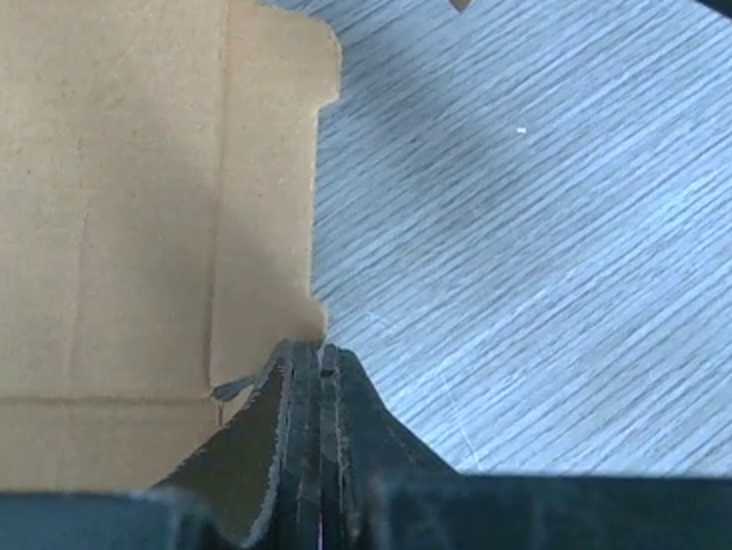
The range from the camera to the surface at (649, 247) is 19cm.
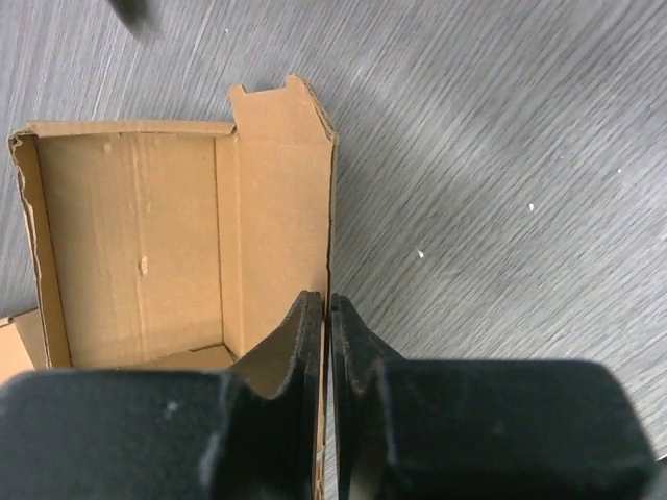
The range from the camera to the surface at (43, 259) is 17cm.
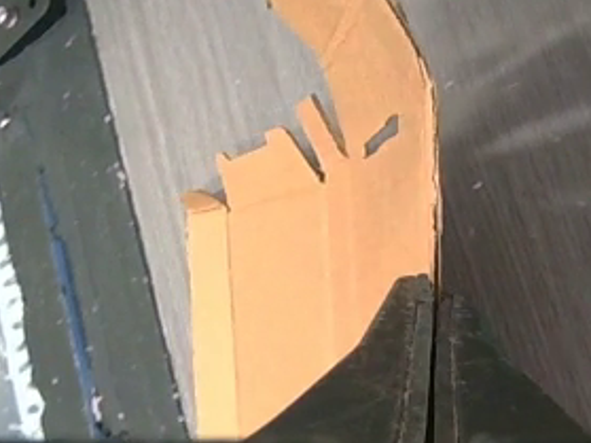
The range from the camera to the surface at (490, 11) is 25cm.
